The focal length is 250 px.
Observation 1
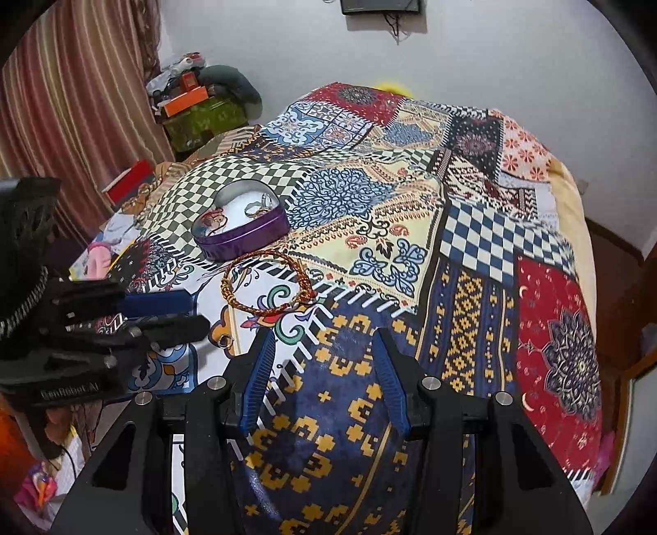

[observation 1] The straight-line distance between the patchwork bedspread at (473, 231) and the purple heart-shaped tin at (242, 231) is 9 inches.
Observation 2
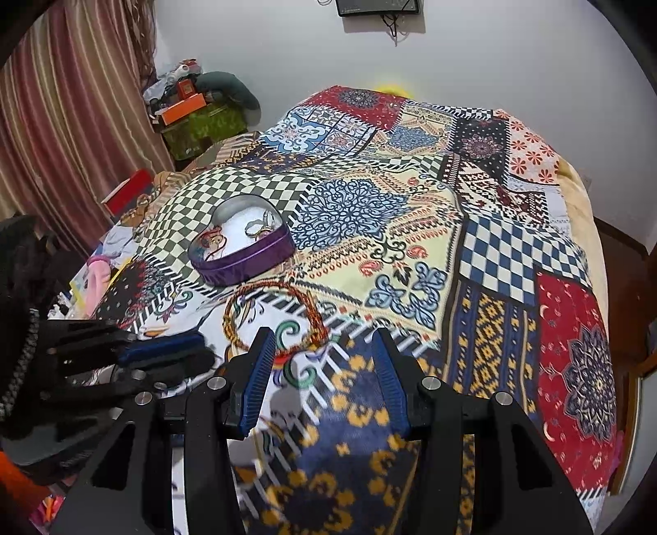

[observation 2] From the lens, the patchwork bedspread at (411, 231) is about 8 inches away.
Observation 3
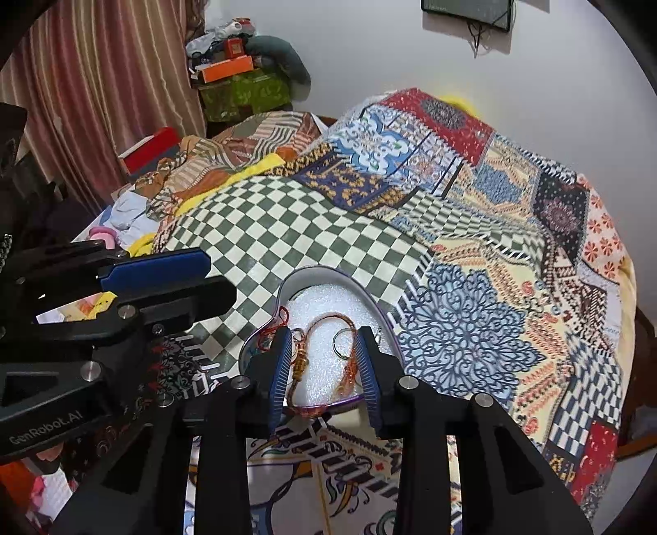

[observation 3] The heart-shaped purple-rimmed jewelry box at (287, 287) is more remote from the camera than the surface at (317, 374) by 1 inch.
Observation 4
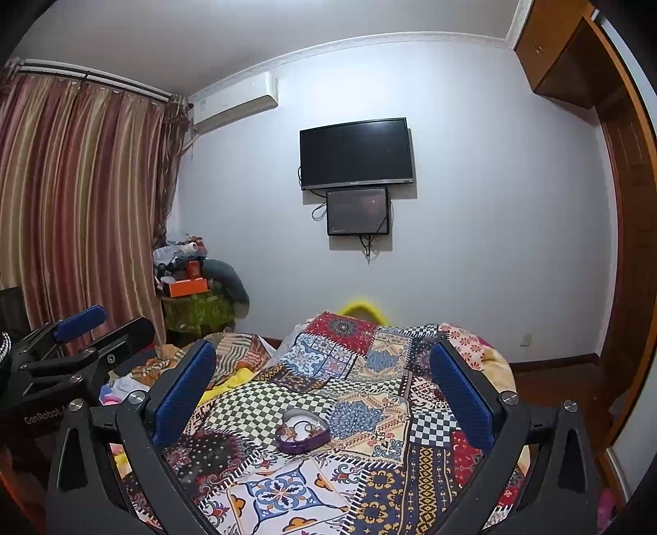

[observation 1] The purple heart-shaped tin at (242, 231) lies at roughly 9 inches from the camera.
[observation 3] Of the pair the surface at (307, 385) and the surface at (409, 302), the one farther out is the surface at (409, 302).
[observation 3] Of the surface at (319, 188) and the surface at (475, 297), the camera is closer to the surface at (475, 297).
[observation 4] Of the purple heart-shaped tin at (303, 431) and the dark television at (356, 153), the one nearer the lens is the purple heart-shaped tin.
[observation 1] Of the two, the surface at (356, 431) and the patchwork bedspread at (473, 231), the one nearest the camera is the surface at (356, 431).
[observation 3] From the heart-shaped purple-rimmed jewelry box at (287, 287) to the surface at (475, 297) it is 6 inches.
